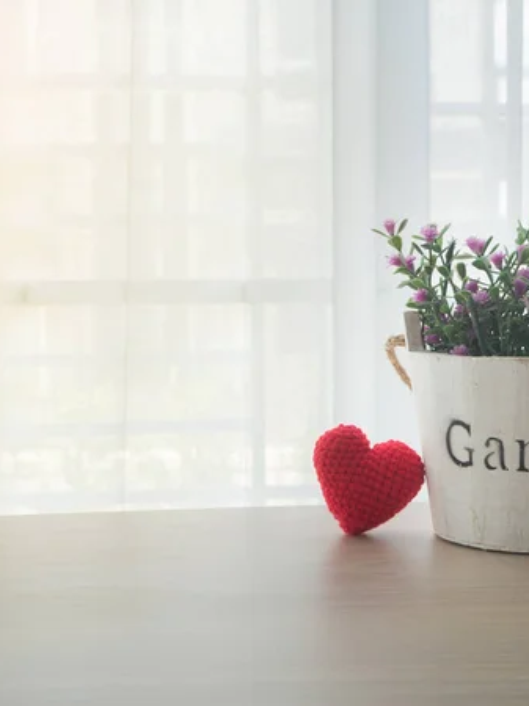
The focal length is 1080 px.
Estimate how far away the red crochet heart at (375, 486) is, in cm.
80.6
